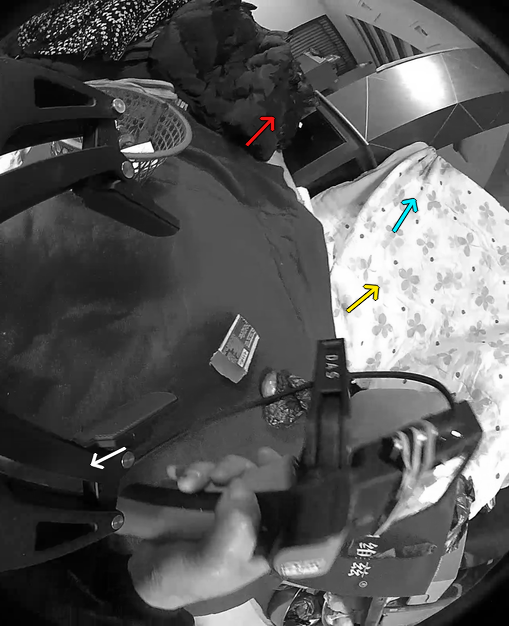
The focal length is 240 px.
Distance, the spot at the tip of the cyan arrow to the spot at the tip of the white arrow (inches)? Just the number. 47.7
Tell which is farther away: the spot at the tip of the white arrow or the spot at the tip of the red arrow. spot at the tip of the red arrow
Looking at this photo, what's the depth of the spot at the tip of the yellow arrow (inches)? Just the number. 34.8
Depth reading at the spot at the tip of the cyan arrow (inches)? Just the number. 30.4
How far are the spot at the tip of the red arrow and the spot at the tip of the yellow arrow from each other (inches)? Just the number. 29.6
